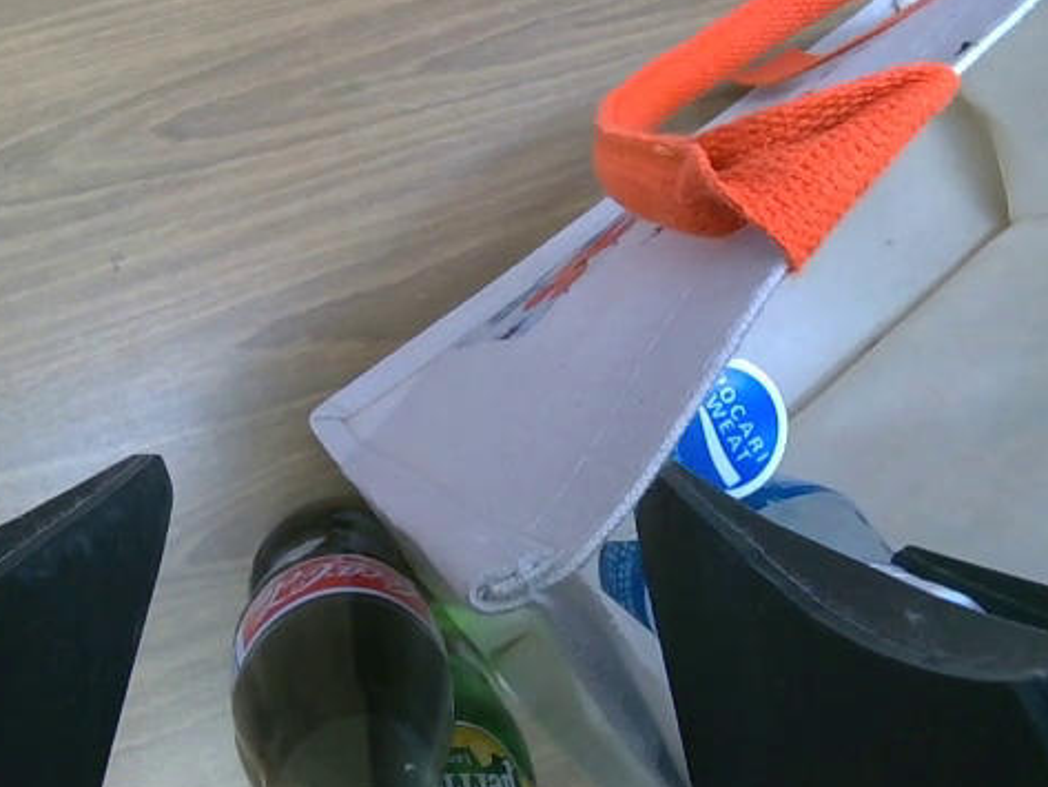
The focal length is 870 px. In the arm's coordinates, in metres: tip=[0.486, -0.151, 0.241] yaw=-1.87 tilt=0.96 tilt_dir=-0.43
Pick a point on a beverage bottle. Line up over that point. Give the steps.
Beverage bottle: pixel (344, 710)
Spot straight below the gripper: (333, 448)
Error right in the picture ~ -0.007 m
Error up in the picture ~ -0.049 m
Picture right, in the arm's axes = (cos(yaw), sin(yaw)) = (cos(-1.87), sin(-1.87)) = (-0.295, -0.956)
Picture up, in the arm's axes = (-sin(yaw), cos(yaw)) = (0.956, -0.295)
Move = error right * picture right + error up * picture up = -0.007 * (-0.295, -0.956) + (-0.049) * (0.956, -0.295) = (-0.045, 0.021) m
Goal = tip + move = (0.486, -0.151) + (-0.045, 0.021) = (0.441, -0.130) m
Length of the move = sqrt((-0.045)**2 + 0.021**2) = 0.050 m
Lined up already (within 0.02 m)? 0.050 >= 0.02, so no
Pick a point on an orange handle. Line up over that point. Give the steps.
Orange handle: pixel (703, 187)
Spot straight below the gripper: (333, 448)
Error right in the picture ~ 0.040 m
Error up in the picture ~ 0.043 m
Picture right, in the arm's axes = (cos(yaw), sin(yaw)) = (cos(-1.87), sin(-1.87)) = (-0.295, -0.956)
Picture up, in the arm's axes = (-sin(yaw), cos(yaw)) = (0.956, -0.295)
Move = error right * picture right + error up * picture up = 0.040 * (-0.295, -0.956) + 0.043 * (0.956, -0.295) = (0.029, -0.051) m
Goal = tip + move = (0.486, -0.151) + (0.029, -0.051) = (0.515, -0.202) m
Length of the move = sqrt(0.029**2 + (-0.051)**2) = 0.059 m
Lined up already (within 0.02 m)? 0.059 >= 0.02, so no
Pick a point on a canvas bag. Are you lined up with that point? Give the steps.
Canvas bag: pixel (944, 349)
Spot straight below the gripper: (333, 448)
Error right in the picture ~ 0.263 m
Error up in the picture ~ 0.041 m
Picture right, in the arm's axes = (cos(yaw), sin(yaw)) = (cos(-1.87), sin(-1.87)) = (-0.295, -0.956)
Picture up, in the arm's axes = (-sin(yaw), cos(yaw)) = (0.956, -0.295)
Move = error right * picture right + error up * picture up = 0.263 * (-0.295, -0.956) + 0.041 * (0.956, -0.295) = (-0.038, -0.264) m
Goal = tip + move = (0.486, -0.151) + (-0.038, -0.264) = (0.448, -0.415) m
Length of the move = sqrt((-0.038)**2 + (-0.264)**2) = 0.267 m
Lined up (within 0.02 m)? 0.267 >= 0.02, so no
